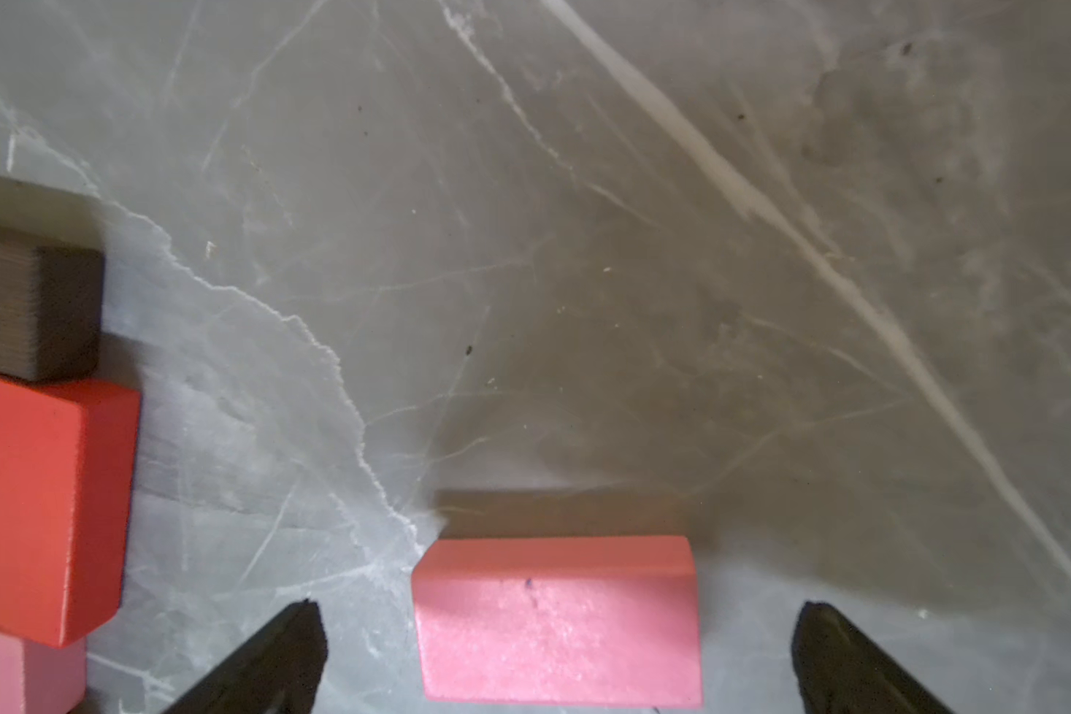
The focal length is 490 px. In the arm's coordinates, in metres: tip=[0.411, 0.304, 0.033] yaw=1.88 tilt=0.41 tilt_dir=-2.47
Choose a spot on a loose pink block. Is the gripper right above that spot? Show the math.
Loose pink block: pixel (556, 626)
Where the gripper would land: (556, 607)
Error right in the picture ≈ 0.000 m
Error up in the picture ≈ -0.003 m
Picture right, in the arm's axes = (cos(yaw), sin(yaw)) = (cos(1.88), sin(1.88)) = (-0.304, 0.953)
Picture up, in the arm's axes = (-sin(yaw), cos(yaw)) = (-0.953, -0.304)
Move = error right × picture right + error up × picture up = 0.000 × (-0.304, 0.953) + (-0.003) × (-0.953, -0.304) = (0.003, 0.001) m
Goal = tip + move = (0.411, 0.304) + (0.003, 0.001) = (0.414, 0.305) m
Distance to move = √(0.003² + 0.001²) = 0.003 m
Lined up (within 0.02 m)? 0.003 < 0.02, so yes
